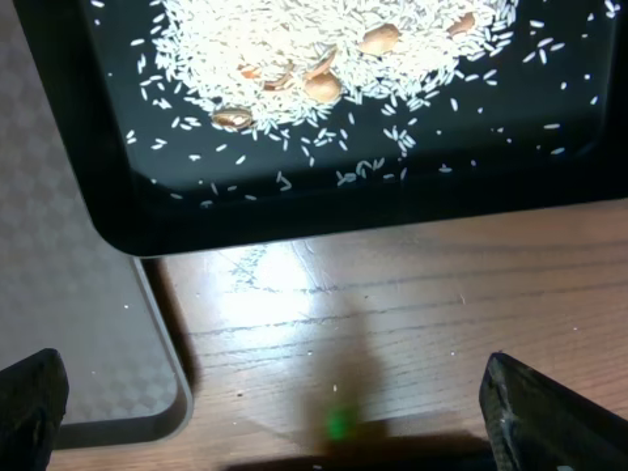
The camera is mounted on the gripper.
The black tray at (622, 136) closer than 5 in to the fingertips?

No

